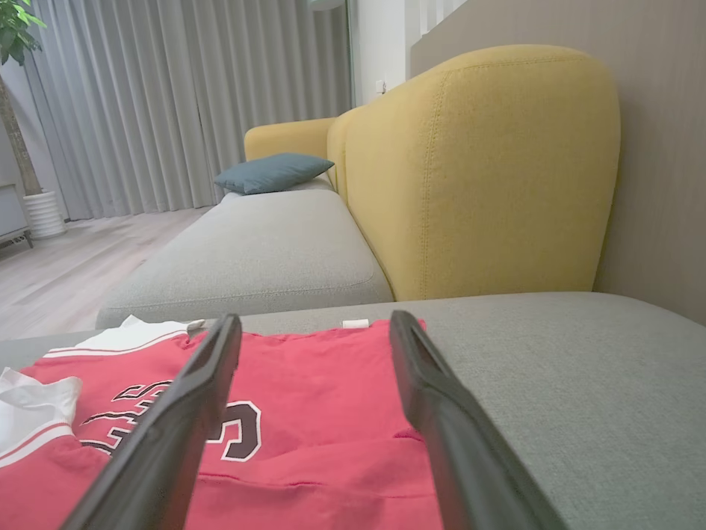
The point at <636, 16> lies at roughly 22 inches from the camera.
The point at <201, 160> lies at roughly 140 inches from the camera.
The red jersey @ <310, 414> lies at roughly 10 inches from the camera.
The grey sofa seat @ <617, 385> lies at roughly 12 inches from the camera.
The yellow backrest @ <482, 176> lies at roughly 22 inches from the camera.
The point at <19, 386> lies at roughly 11 inches from the camera.
